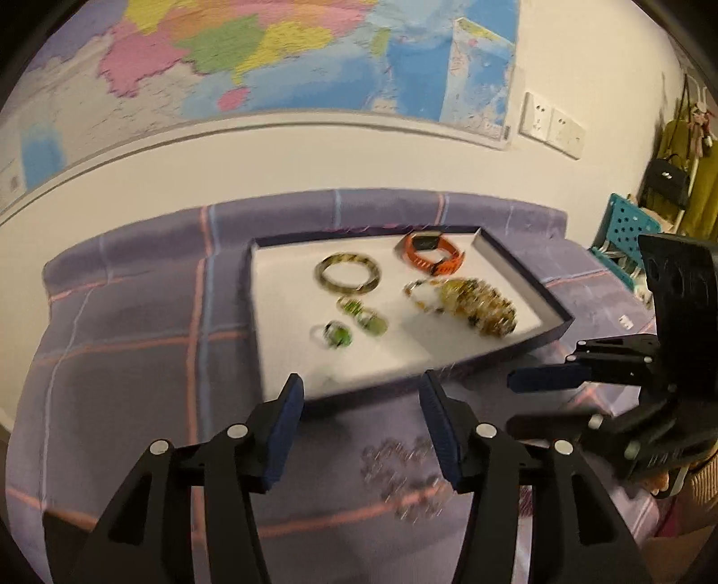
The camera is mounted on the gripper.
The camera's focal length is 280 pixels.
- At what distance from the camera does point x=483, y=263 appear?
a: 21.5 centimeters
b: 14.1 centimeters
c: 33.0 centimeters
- c
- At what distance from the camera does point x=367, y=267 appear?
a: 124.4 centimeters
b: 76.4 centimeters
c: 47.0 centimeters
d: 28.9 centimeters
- d
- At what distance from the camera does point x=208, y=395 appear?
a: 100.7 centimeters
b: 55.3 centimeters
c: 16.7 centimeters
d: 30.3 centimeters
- c
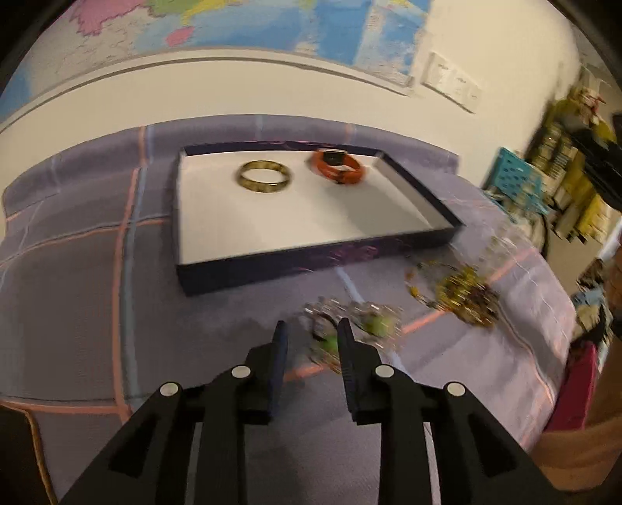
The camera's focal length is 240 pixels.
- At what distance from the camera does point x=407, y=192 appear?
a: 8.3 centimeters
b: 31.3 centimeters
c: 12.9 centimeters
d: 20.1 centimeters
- b
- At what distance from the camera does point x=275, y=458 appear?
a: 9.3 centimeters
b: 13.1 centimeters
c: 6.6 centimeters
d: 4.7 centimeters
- a
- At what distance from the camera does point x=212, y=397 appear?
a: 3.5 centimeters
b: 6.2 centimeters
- b
